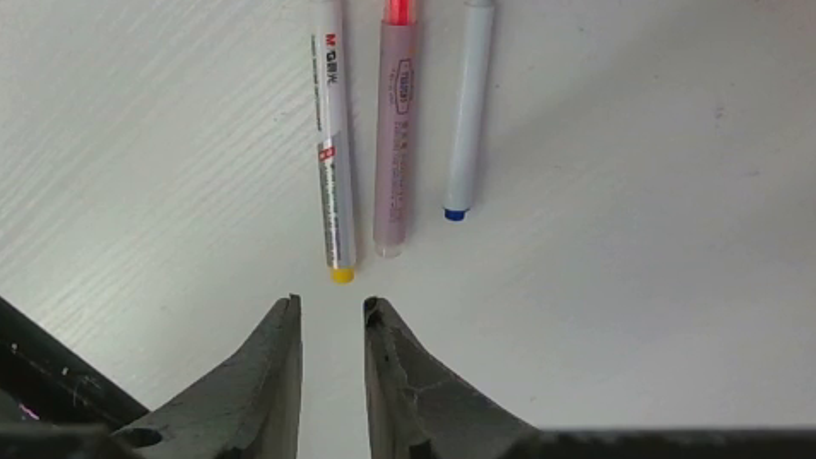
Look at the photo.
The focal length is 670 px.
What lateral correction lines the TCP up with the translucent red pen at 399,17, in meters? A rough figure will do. 0.02 m right
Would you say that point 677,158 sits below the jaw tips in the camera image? No
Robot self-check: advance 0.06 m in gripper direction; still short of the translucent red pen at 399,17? Yes
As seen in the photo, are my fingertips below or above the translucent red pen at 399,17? Below
